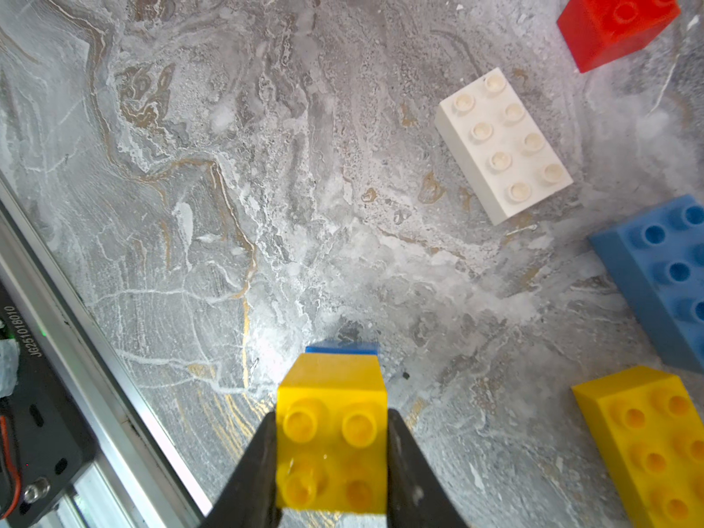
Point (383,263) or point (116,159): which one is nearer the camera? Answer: Point (383,263).
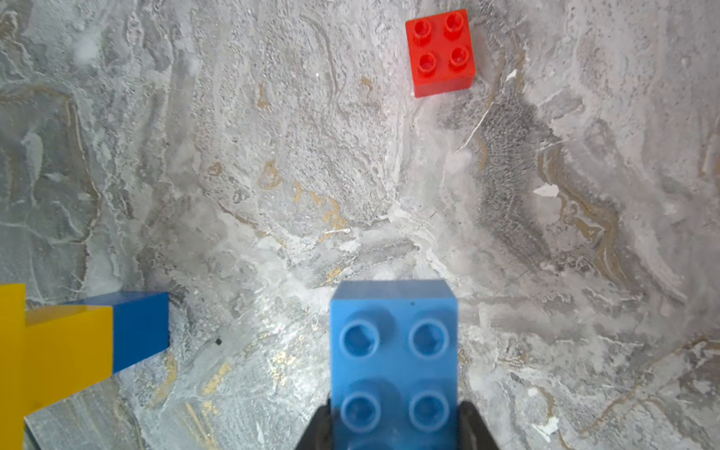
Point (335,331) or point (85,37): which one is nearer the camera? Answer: Point (335,331).
